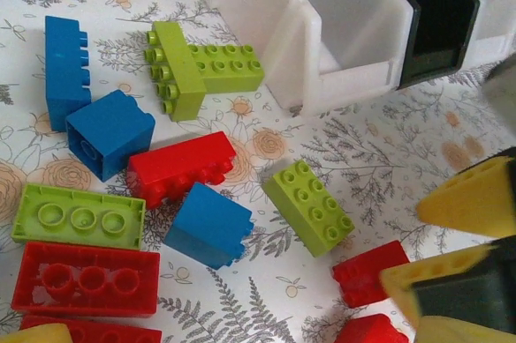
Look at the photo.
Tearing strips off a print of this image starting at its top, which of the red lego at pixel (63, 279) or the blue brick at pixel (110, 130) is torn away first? The blue brick.
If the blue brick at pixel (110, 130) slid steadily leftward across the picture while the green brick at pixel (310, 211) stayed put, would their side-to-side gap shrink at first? No.
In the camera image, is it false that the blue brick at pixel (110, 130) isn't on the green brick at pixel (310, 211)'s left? Yes.
